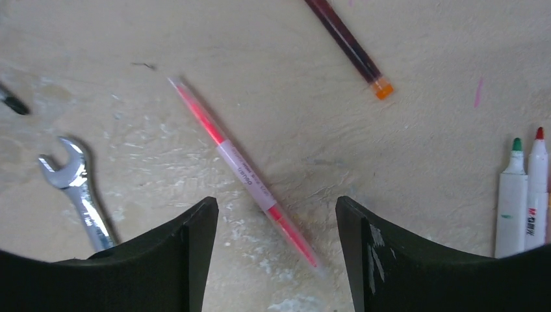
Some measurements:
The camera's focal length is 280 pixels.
depth of point (125, 245): 9cm
dist point (322, 188) to point (125, 245): 11cm
point (537, 136) camera distance: 16cm
point (266, 248) depth value: 18cm
measured depth of point (54, 35): 18cm
depth at point (427, 17): 16cm
point (169, 196) camera depth: 18cm
point (322, 188) camera range: 17cm
